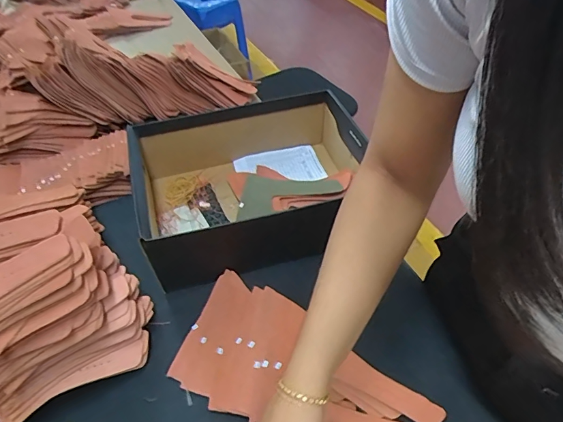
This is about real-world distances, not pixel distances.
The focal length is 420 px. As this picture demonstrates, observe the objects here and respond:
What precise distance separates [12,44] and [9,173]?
0.29m

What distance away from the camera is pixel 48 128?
0.78 m

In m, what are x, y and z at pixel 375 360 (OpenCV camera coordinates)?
(0.111, 0.177, 0.496)

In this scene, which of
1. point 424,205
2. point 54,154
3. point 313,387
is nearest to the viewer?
point 313,387

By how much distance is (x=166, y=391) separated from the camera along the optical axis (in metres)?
0.48

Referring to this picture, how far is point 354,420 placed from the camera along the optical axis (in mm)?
454

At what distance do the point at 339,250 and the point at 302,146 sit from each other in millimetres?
423

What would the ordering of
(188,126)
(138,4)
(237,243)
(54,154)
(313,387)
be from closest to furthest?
1. (313,387)
2. (237,243)
3. (188,126)
4. (54,154)
5. (138,4)

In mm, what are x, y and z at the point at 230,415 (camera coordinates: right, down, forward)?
(-56, 223, 456)

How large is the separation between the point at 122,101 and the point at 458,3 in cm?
73.9

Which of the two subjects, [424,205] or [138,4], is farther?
[138,4]

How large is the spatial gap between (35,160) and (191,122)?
0.34 m

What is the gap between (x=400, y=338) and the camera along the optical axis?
0.51m

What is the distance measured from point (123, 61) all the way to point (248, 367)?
0.62 metres

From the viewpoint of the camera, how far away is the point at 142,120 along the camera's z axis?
33.81 inches

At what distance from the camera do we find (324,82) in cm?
139.3

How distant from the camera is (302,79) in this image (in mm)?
1381

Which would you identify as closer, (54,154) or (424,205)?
(424,205)

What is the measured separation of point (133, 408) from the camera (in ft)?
1.53

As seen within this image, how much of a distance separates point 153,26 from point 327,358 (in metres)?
1.16

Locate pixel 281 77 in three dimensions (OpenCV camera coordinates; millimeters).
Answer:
(-1, -441, 1389)

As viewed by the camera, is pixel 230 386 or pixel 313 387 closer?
pixel 313 387

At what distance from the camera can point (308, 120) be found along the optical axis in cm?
73.7
